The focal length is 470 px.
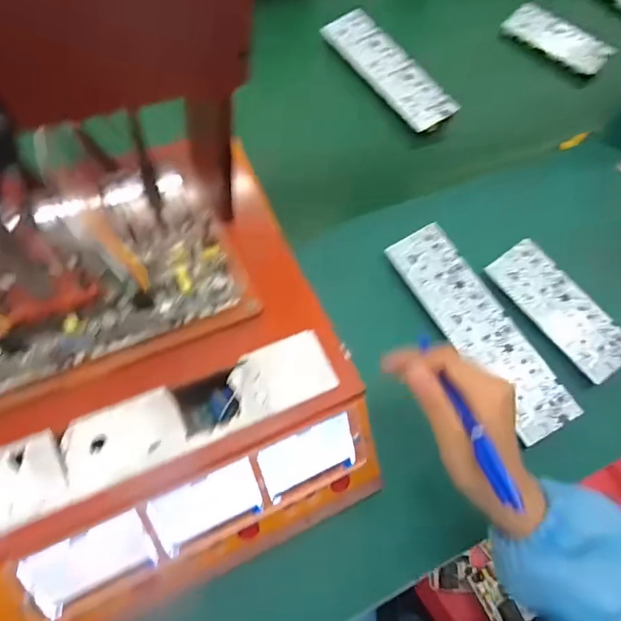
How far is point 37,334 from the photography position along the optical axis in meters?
0.303

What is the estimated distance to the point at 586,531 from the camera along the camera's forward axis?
1.022ft

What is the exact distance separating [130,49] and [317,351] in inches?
8.94

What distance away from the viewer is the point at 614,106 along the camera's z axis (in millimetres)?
693

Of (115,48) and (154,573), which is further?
(154,573)

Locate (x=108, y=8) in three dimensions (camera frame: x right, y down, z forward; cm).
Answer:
(-10.3, -15.3, 24.3)

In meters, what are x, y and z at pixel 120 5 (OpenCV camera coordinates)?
(-0.098, -0.156, 0.246)

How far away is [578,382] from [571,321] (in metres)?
0.063

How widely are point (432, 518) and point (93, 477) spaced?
0.955ft

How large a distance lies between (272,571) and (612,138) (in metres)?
0.708

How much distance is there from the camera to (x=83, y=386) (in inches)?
12.77

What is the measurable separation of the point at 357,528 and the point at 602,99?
699 millimetres

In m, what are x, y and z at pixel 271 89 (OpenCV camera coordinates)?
(-0.059, -0.337, 0.726)

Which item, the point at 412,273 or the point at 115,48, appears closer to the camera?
the point at 115,48

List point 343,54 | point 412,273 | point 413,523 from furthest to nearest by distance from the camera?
point 343,54 → point 412,273 → point 413,523

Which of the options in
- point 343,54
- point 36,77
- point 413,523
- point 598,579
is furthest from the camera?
point 343,54

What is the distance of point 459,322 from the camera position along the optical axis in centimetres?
47.2

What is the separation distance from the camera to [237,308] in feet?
1.192

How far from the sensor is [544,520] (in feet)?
1.045

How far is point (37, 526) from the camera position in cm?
28.2

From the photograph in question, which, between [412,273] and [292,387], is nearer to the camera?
[292,387]

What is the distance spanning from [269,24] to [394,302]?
50.5cm

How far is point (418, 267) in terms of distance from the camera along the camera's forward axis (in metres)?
0.496
